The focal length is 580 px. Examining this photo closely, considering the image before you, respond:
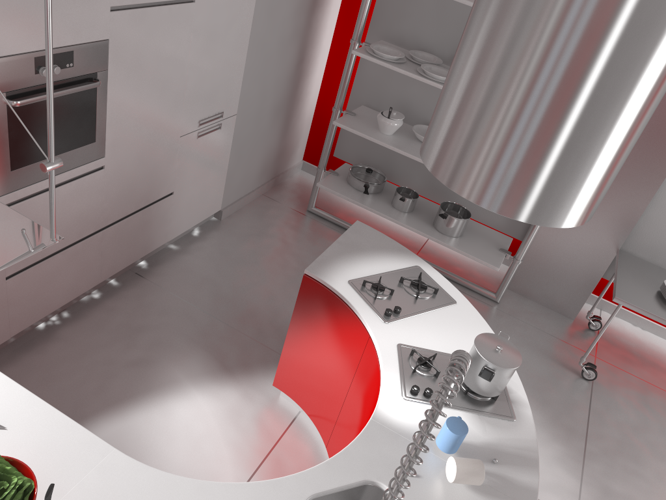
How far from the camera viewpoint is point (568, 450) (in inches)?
132

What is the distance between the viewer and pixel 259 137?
14.4 feet

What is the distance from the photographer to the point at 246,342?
3409 millimetres

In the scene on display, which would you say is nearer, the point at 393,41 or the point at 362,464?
the point at 362,464

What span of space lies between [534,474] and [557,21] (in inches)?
57.6

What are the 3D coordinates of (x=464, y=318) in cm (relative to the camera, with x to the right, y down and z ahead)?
(60, 31, 264)

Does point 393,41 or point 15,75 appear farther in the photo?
point 393,41

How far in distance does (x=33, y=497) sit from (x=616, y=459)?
3171 mm

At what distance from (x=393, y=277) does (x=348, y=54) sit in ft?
6.64

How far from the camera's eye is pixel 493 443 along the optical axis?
6.78 ft

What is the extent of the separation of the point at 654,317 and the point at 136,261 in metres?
3.24

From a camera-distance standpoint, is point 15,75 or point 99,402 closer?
point 15,75

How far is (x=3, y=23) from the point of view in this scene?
2105mm

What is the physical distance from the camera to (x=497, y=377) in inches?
84.1

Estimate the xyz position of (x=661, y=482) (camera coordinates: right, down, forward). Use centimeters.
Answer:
(189, 134, 333)

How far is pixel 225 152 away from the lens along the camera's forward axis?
13.1 ft

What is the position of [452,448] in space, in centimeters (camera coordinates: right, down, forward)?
(40, 67, 194)

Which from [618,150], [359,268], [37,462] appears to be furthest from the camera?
[359,268]

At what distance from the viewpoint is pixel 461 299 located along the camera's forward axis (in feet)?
9.04

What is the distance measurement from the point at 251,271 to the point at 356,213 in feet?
4.45

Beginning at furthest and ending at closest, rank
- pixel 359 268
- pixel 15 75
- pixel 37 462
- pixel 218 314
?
pixel 218 314
pixel 359 268
pixel 15 75
pixel 37 462

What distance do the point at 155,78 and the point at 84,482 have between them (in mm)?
2094

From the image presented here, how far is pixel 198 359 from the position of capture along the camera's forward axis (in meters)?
3.21
